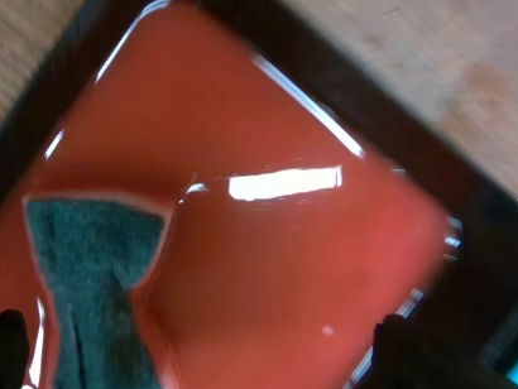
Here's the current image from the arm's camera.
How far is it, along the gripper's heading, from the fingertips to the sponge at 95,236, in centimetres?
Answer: 4.7 cm ahead.
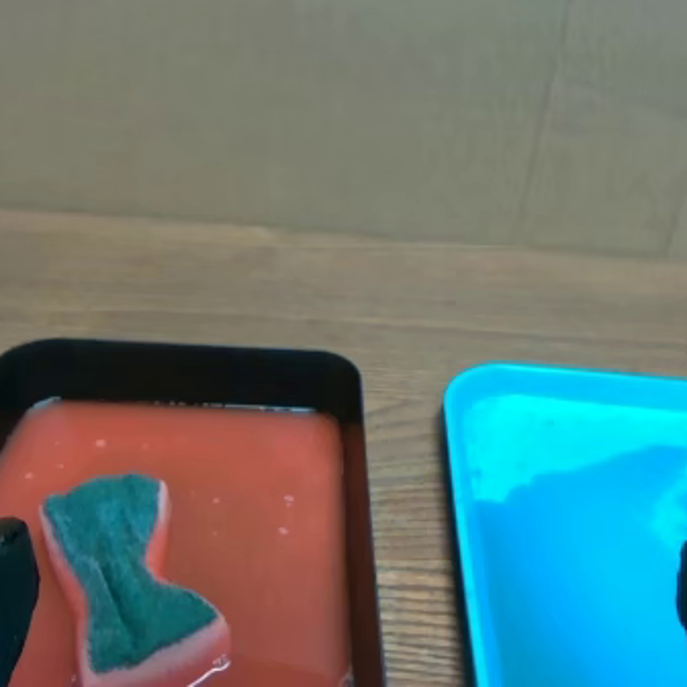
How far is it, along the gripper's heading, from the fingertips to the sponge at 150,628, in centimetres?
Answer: 8.5 cm ahead.
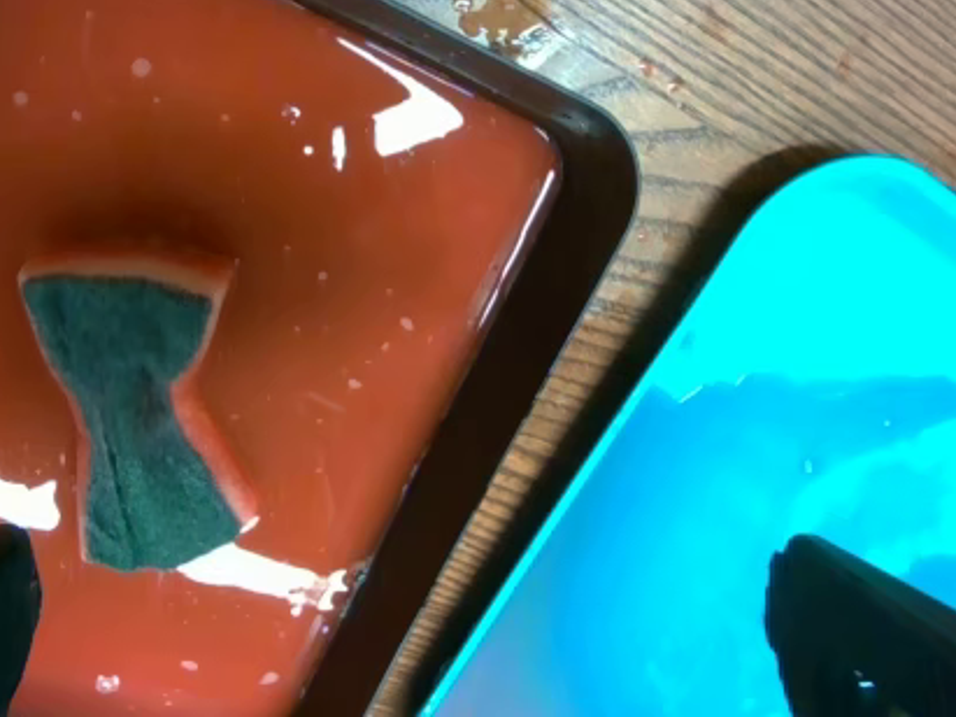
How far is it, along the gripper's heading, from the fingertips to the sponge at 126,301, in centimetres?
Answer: 10.2 cm ahead.
